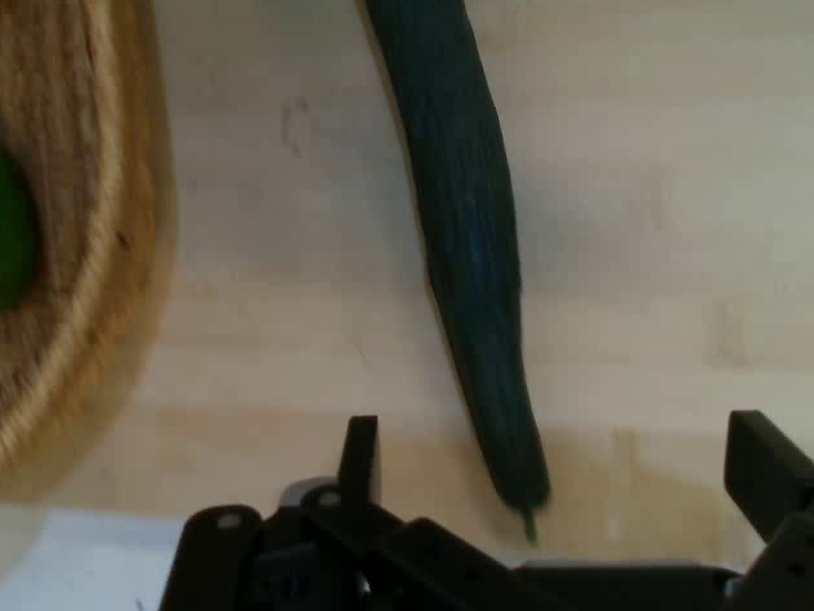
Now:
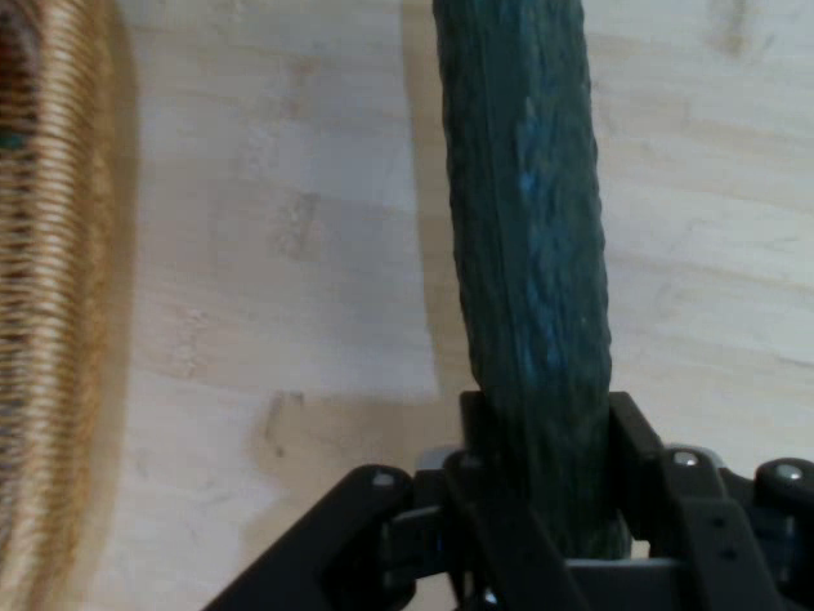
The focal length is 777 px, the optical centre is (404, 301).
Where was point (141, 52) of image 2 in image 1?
out of view
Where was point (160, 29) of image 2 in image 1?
out of view
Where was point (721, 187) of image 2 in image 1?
out of view
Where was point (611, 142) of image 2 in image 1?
out of view
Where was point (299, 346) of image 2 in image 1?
[302, 60]
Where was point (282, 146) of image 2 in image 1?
out of view
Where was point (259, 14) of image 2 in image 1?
out of view
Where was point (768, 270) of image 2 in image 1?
out of view
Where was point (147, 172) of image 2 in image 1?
out of view
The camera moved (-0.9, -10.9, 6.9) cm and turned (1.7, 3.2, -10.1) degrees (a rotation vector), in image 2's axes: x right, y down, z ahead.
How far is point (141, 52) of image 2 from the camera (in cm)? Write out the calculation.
Match in image 1: out of view, so can't triangulate
Depth ~ 26.7 cm
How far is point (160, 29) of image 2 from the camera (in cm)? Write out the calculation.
Match in image 1: out of view, so can't triangulate
Depth ~ 26.7 cm
